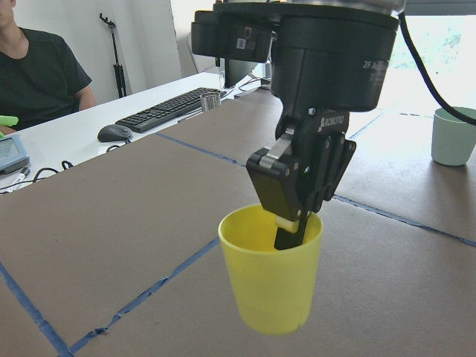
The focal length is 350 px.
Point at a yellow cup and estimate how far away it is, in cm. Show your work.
Location: (273, 282)
Edge pixels: (226, 264), (316, 276)
Apparent size = sqrt((316 - 226)^2 + (276 - 264)^2) = 91 px
Real size: about 6.7 cm
Depth = focal length * real size / apparent size = 350 * 6.7 / 91 = 25.8 cm
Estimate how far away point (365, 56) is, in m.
0.197
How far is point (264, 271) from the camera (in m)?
0.240
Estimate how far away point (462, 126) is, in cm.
53.3
